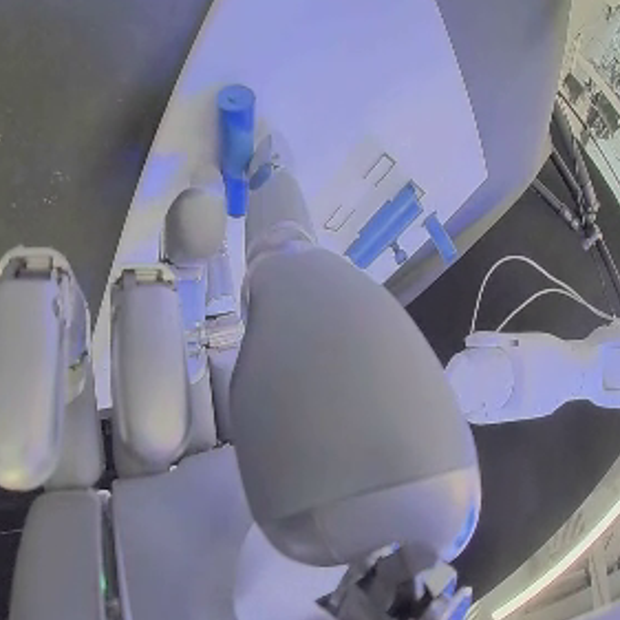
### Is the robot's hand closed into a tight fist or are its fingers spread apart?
Its fingers are spread apart rather than closed into a tight fist.

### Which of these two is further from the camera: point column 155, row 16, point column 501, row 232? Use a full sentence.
Of point column 155, row 16 and point column 501, row 232, the one sitting further away is point column 501, row 232.

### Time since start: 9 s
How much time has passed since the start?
9 seconds

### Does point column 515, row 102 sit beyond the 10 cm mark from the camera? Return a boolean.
True

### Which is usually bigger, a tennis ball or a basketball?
A basketball is usually much bigger than a tennis ball.

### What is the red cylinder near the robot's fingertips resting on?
The cylinder is blue, not red.

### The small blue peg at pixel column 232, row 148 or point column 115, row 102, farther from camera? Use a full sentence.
Between the small blue peg at pixel column 232, row 148 and point column 115, row 102, the one lying at greater depth is the small blue peg at pixel column 232, row 148.

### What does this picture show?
A grey robotic hand reaches over a pale tabletop with several blue objects on it, and a white robotic-looking part is off to the right.

